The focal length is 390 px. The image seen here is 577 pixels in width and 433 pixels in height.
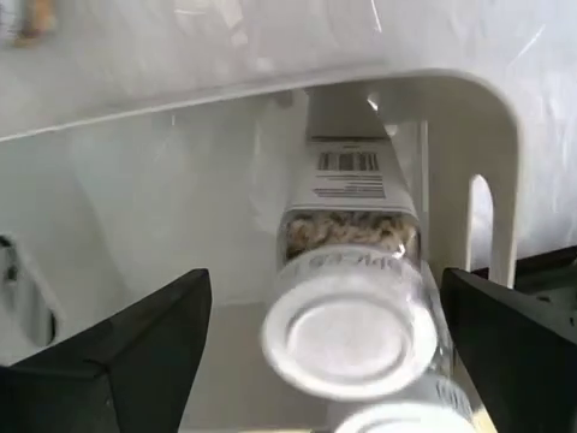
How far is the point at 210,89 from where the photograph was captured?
0.186m

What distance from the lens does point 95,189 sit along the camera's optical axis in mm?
217

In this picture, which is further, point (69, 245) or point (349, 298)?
point (69, 245)

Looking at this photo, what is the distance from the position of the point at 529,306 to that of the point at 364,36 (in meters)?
0.133

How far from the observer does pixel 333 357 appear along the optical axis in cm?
10.0

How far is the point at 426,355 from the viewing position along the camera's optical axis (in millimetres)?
97

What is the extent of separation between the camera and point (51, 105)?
198 mm

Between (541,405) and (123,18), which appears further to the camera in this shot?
(123,18)

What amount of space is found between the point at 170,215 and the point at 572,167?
20.7 cm

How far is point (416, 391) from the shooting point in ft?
0.339

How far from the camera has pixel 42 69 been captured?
190 mm

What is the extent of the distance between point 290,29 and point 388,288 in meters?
0.128

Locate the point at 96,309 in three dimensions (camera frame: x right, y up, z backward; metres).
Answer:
(-0.107, -0.052, -0.218)

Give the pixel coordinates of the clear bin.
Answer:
[479, 132]

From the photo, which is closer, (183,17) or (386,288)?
(386,288)

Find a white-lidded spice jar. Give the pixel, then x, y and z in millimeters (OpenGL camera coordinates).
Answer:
(350, 315), at (15, -24, -94)

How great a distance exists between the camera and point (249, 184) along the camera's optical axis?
0.206 metres

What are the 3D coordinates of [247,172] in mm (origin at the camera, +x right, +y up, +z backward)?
(-21, 23, -203)
